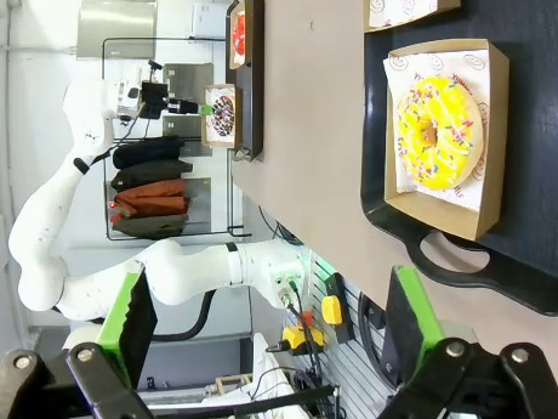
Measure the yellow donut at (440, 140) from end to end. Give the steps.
Real span ~ 9.0 cm
Edges: (434, 76), (443, 188)
Span in pixels = sqrt((443 - 434)**2 + (188 - 76)**2) = 112 px
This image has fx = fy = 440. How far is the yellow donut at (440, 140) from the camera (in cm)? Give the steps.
Depth = focal length * real span / span in pixels = 440 * 9.0 / 112 = 35.4 cm
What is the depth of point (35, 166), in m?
4.202
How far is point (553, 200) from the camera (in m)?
0.254
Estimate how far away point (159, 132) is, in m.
4.570
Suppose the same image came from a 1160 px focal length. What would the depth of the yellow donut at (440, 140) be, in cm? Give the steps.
Depth = focal length * real span / span in pixels = 1160 * 9.0 / 112 = 93.2 cm
